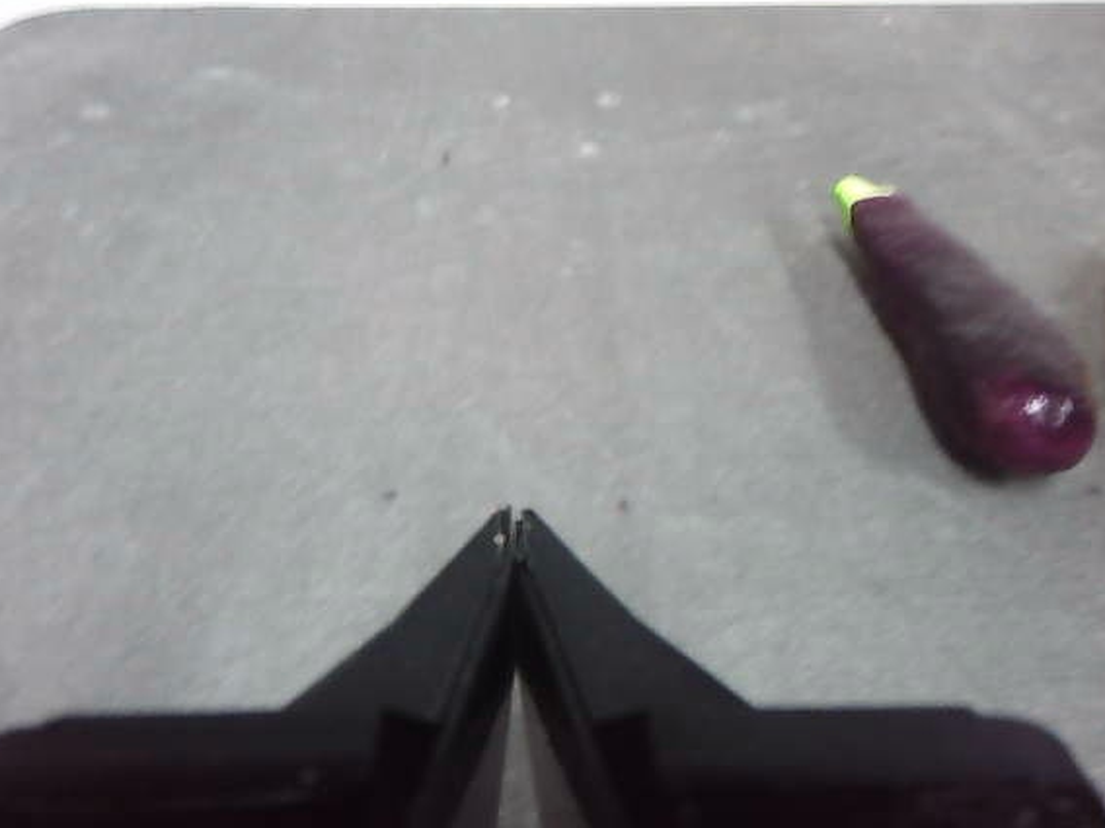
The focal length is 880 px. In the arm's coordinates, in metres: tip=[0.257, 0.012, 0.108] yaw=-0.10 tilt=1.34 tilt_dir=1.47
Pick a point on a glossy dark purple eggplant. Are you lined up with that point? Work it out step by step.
Glossy dark purple eggplant: at (967, 332)
Going straight down, the gripper lands: below the image
Gap right in the image ≈ 0.149 m
Gap up in the image ≈ 0.152 m
Image right, in the arm's axes = (cos(yaw), sin(yaw)) = (cos(-0.10), sin(-0.10)) = (0.995, -0.100)
Image up, in the arm's axes = (-sin(yaw), cos(yaw)) = (0.100, 0.995)
Move = gap right · image right + gap up · image up = 0.149 · (0.995, -0.100) + 0.152 · (0.100, 0.995) = (0.163, 0.136) m
New position = tip + move = (0.257, 0.012) + (0.163, 0.136) = (0.420, 0.148) m
Distance to move = √(0.163² + 0.136²) = 0.212 m
Lined up (within 0.02 m)? 0.212 ≥ 0.02, so no
